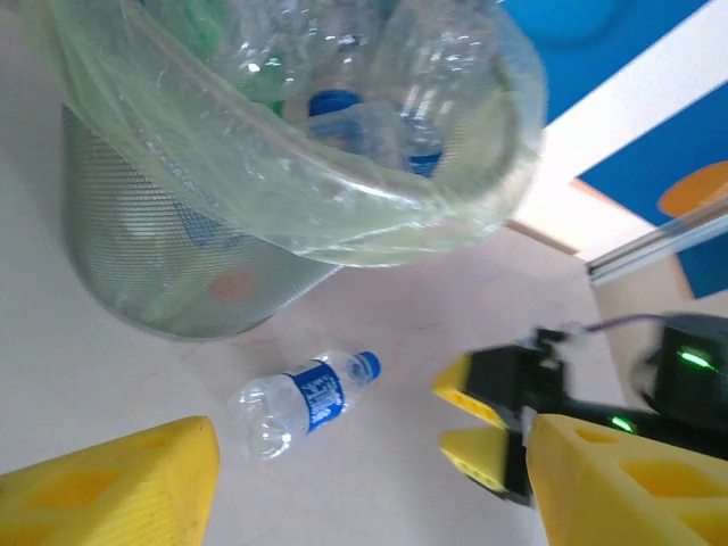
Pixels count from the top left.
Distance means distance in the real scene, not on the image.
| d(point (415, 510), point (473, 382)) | 7.9 in |
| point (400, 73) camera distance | 11.5 in |
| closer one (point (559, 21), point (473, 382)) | point (473, 382) |
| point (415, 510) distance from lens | 17.3 in |
